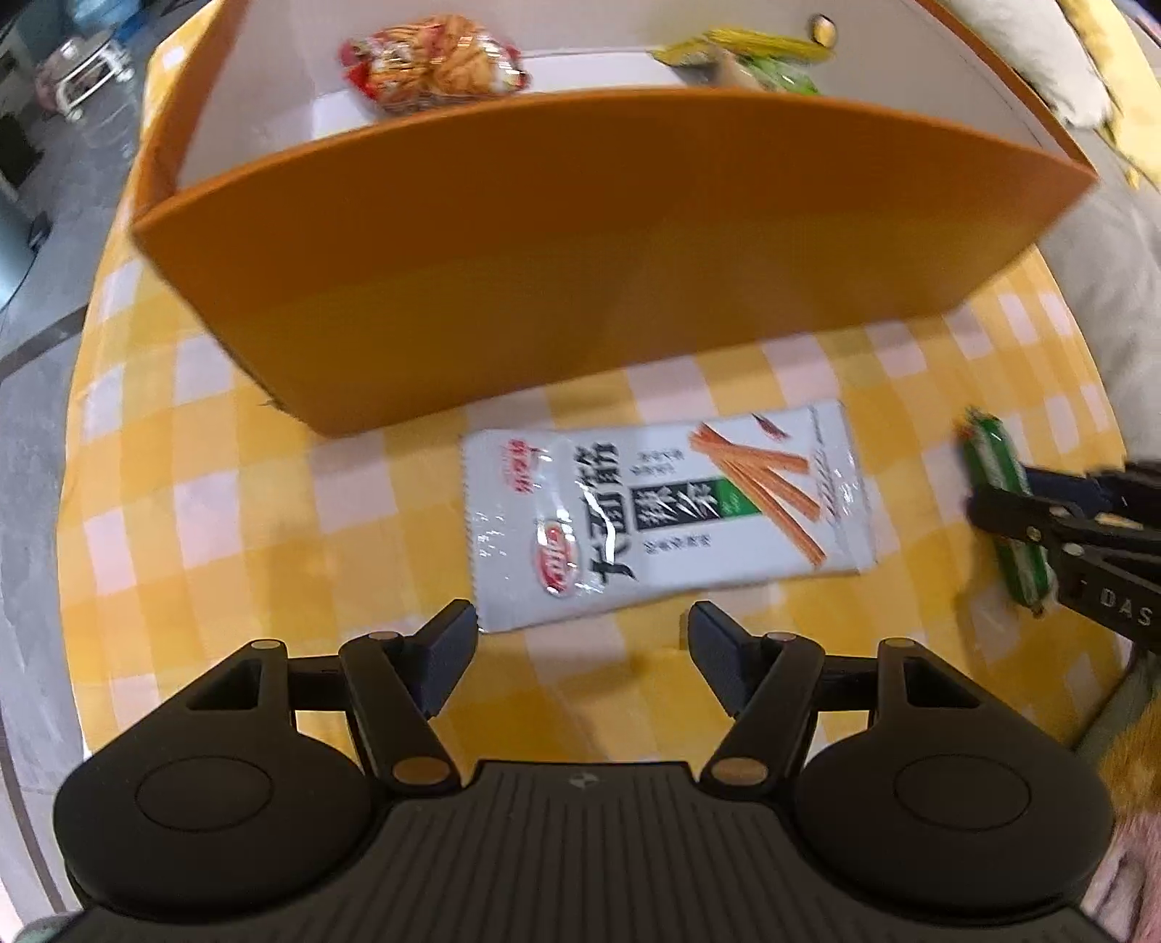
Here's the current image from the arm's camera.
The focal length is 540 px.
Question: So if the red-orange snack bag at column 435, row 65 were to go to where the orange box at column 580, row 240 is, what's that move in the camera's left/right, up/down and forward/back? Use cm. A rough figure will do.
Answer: 6cm right, then 13cm down, then 6cm back

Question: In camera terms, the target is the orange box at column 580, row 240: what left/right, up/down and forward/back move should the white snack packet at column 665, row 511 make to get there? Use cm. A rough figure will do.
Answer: 3cm left, then 6cm up, then 6cm back

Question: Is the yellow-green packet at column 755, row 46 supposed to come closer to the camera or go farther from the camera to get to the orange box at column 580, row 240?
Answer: closer

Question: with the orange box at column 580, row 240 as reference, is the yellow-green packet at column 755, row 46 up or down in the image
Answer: up

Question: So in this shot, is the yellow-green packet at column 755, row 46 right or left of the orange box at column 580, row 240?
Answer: right

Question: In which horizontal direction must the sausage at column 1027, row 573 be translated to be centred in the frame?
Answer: left

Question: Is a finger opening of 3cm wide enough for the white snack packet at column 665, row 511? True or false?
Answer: false

